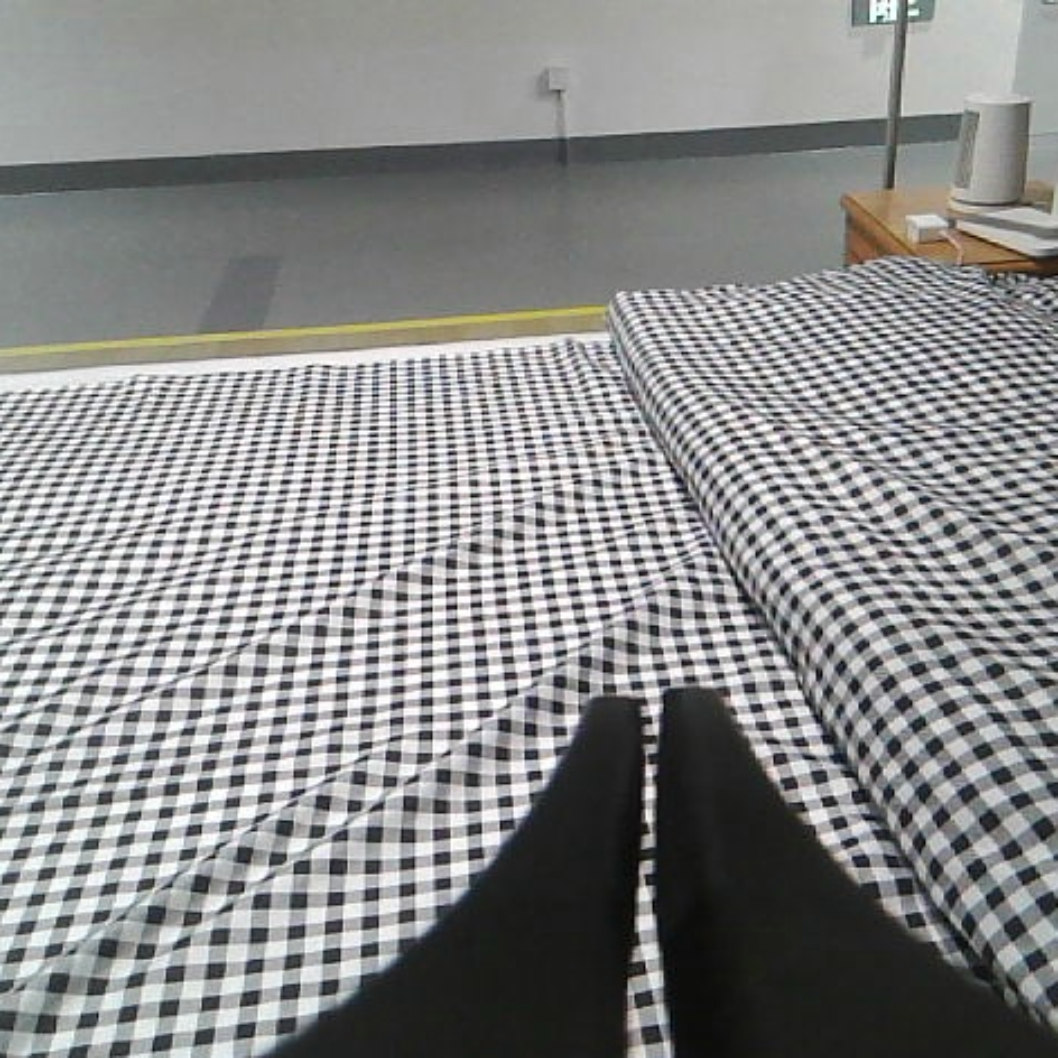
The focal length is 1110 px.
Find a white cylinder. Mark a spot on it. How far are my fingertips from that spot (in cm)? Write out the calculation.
Where the fingertips would meet: at (658, 765), depth: about 12.0 cm
White cylinder: at (998, 117), depth: about 191.8 cm
Forward = object depth - fingertip depth = 191.8 - 12.0 = 179.8 cm
Right of the fingertips: about 58.5 cm
Down from the fingertips: about -66.5 cm
Distance = sqrt(forward^2 + right^2 + down^2) = sqrt(179.8^2 + 58.5^2 + (-66.5)^2) = 200.4 cm
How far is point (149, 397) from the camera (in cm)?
133.6
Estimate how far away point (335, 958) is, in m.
0.621
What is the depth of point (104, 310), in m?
3.251
